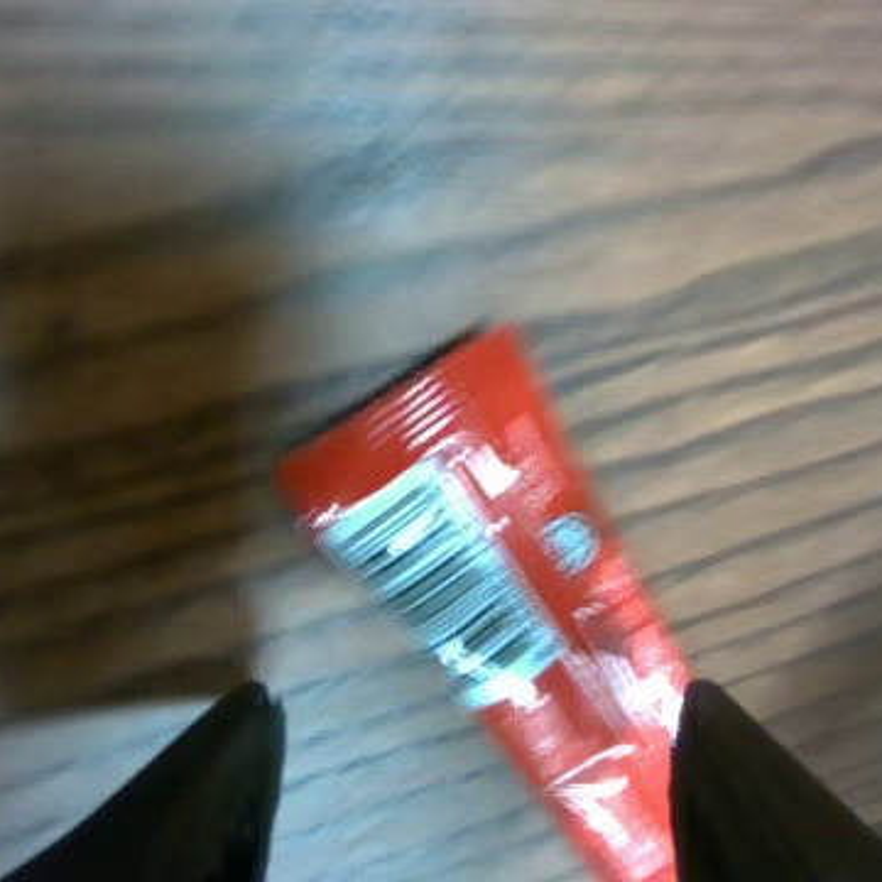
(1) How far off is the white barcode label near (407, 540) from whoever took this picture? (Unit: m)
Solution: about 0.104m
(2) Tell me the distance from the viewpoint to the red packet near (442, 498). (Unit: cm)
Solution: about 10.4cm
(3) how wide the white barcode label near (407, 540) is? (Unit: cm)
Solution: about 1.6cm
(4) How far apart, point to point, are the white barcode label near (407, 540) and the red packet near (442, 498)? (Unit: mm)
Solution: about 7mm
